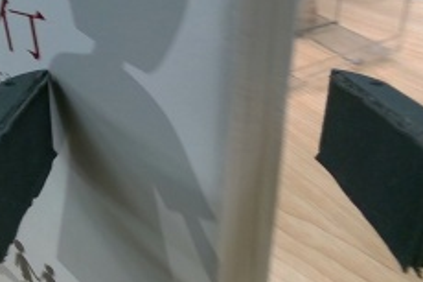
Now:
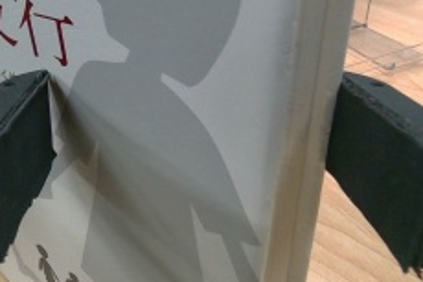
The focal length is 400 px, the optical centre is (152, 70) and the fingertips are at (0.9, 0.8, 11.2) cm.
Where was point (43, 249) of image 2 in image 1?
[19, 244]
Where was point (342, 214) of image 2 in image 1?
[312, 206]
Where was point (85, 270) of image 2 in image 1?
[60, 260]
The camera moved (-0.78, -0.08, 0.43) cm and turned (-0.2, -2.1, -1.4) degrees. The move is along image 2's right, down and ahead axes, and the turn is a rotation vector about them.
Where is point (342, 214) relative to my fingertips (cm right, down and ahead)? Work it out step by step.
Match in image 1: (312, 206)
Lens distortion: small, but the shift is too small to rely on once the turn is undone
Depth ≈ 21.6 cm
Right of the camera = (x − centre x) × depth ÷ focal length = (342 − 152) × 21.6 ÷ 400 = 10.3 cm
Down from the camera = (y − centre y) × depth ÷ focal length = (214 − 70) × 21.6 ÷ 400 = 7.8 cm
Offset = (right, down, depth) − fingertips = (10.3, 7.8, 21.6) − (0.9, 0.8, 11.2) = (9.4, 7.0, 10.4) cm
Between the fingers? no
